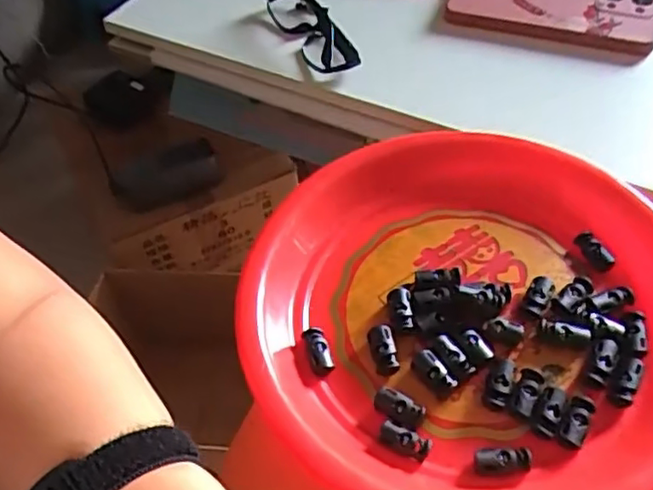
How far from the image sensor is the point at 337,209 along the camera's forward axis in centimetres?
42.6

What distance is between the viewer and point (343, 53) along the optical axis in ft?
1.633

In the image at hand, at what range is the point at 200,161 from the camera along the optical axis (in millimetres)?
885

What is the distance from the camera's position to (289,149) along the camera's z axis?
63.4cm

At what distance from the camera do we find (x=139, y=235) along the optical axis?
33.84 inches

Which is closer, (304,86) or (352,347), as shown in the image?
(352,347)

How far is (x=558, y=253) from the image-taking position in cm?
40.4

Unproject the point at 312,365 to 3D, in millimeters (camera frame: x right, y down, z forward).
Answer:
(-8, 67, 357)

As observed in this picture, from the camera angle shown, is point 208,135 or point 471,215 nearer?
point 471,215

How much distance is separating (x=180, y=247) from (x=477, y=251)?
22.47 inches

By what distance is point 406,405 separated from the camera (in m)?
0.336

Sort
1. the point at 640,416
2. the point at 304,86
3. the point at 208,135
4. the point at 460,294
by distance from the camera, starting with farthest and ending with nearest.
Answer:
the point at 208,135, the point at 304,86, the point at 460,294, the point at 640,416

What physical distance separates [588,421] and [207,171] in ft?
2.158

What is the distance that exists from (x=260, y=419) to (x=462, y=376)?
0.110 meters

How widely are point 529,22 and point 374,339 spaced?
33.5 centimetres

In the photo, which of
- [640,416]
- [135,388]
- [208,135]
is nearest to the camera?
[135,388]

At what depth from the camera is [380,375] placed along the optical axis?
0.351 m

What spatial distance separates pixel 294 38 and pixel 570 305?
0.312 m

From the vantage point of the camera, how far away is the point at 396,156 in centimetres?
43.7

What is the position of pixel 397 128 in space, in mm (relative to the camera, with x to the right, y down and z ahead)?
(53, -87, 483)

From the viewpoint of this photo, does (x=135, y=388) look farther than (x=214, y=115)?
No

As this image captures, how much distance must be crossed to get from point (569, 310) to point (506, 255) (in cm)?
5.4

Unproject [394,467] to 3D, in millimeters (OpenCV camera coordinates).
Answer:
(34, 112, 322)
